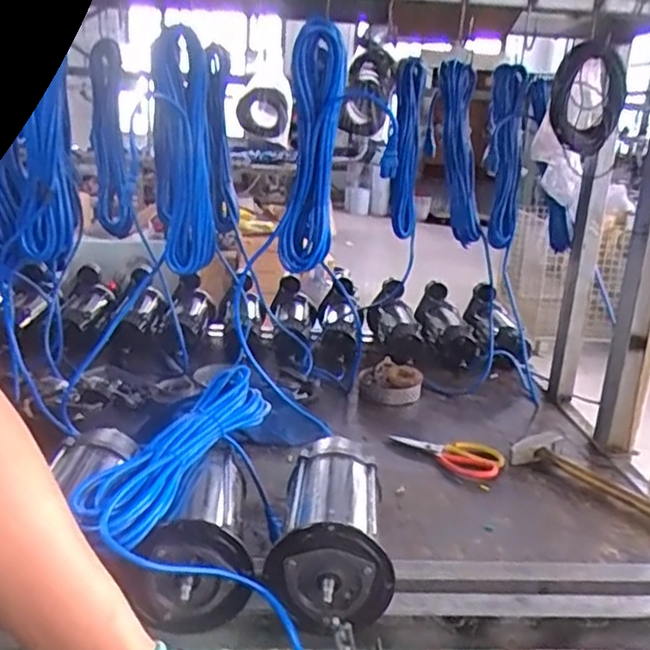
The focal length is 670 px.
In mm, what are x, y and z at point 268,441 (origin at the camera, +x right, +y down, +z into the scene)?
(-97, 202, 1154)

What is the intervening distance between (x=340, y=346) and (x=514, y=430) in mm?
513

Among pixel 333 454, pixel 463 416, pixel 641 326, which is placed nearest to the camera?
pixel 333 454

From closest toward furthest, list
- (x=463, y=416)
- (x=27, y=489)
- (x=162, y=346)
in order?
(x=27, y=489)
(x=463, y=416)
(x=162, y=346)

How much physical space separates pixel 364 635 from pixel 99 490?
1.178ft

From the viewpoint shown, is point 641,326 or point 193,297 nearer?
point 641,326

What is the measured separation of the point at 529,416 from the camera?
4.373ft

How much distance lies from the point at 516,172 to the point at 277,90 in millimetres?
465

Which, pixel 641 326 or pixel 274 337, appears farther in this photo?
pixel 274 337

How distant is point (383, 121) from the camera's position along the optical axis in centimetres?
120.7

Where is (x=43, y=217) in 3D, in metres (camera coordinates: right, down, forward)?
(-0.403, -0.155, 0.955)

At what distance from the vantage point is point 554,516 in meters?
1.018

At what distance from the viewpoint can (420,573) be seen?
85.9cm

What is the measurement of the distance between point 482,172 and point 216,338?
0.735 m

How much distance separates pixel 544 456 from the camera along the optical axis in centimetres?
115.7

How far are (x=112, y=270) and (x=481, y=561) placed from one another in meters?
1.696

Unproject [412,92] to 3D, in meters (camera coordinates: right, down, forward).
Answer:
(0.162, -0.431, 1.236)

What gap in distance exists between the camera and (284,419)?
3.957 feet

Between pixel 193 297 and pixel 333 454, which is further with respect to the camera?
pixel 193 297

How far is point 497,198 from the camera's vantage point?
1331 millimetres

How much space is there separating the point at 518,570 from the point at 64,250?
77.7 cm

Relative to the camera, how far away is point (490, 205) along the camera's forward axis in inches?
53.30

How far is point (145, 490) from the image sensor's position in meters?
0.748
